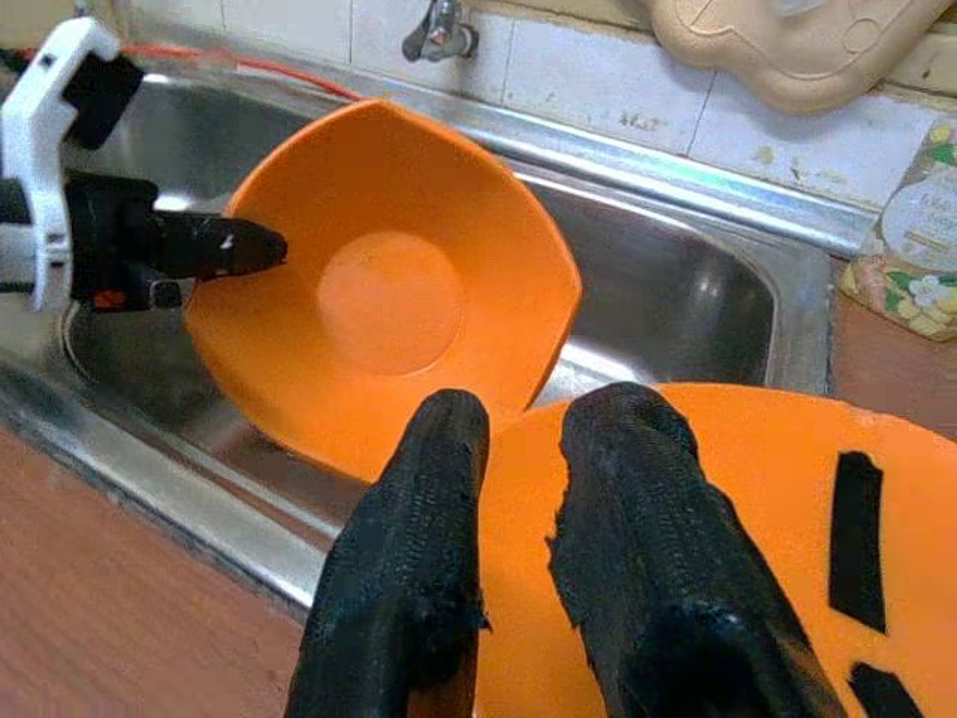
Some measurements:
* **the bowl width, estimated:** 0.16 meters.
